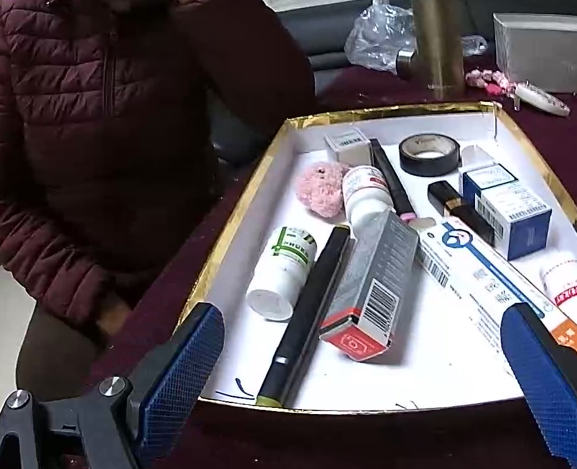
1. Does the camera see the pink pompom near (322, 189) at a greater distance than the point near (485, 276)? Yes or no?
yes
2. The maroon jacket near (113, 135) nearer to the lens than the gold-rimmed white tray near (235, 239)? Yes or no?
no
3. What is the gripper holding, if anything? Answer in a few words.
Nothing, its jaws are open
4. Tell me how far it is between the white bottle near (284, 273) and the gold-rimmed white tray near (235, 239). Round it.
Around 6 centimeters, point to point.
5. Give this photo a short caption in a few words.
Assorted small items in a white tray
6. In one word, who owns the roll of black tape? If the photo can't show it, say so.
Unknown
